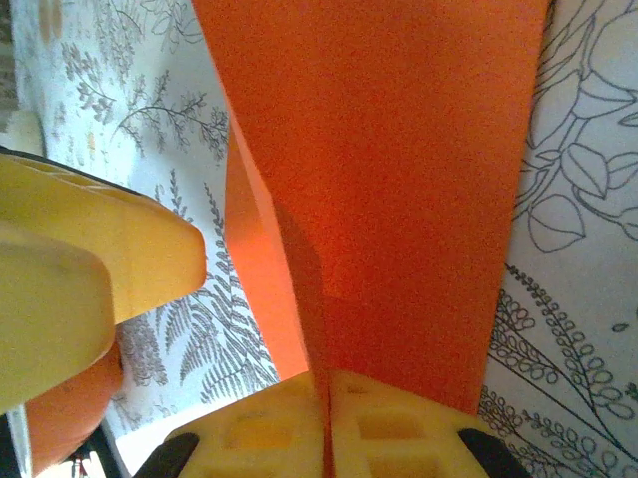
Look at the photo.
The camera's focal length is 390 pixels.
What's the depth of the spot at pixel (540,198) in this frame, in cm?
~6.7 centimeters
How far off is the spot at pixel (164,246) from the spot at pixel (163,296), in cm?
~1.3 centimeters
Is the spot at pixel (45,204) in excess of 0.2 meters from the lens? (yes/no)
no
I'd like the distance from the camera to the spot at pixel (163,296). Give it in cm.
~9.9 centimeters
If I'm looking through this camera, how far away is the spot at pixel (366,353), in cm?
~9.0 centimeters
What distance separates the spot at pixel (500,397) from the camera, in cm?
~7.6 centimeters
